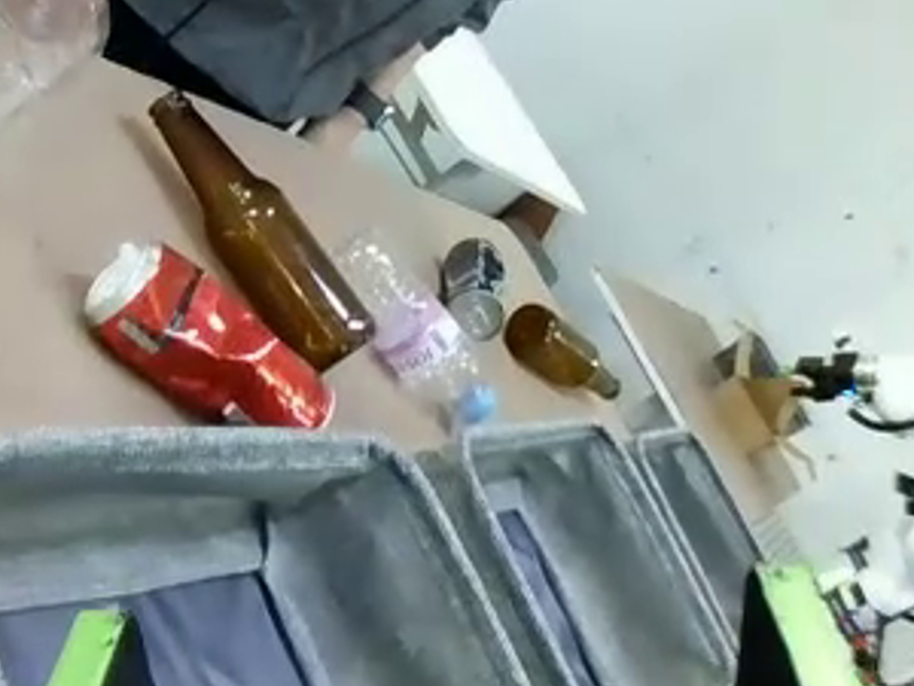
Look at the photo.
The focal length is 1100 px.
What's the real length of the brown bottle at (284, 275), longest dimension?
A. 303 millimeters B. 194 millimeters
B. 194 millimeters
